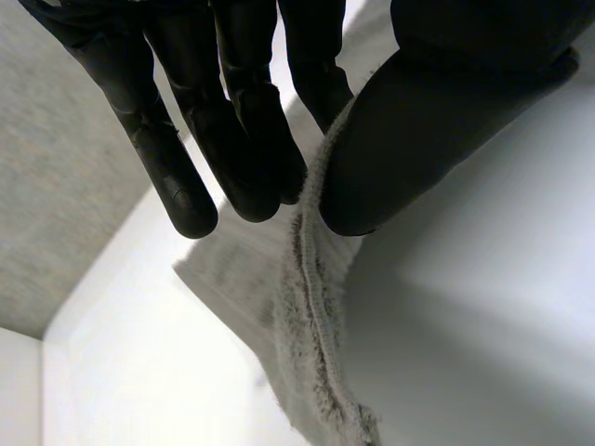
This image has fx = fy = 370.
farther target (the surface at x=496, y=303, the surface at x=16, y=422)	the surface at x=16, y=422
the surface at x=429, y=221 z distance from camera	10 inches
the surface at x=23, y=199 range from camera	24 inches
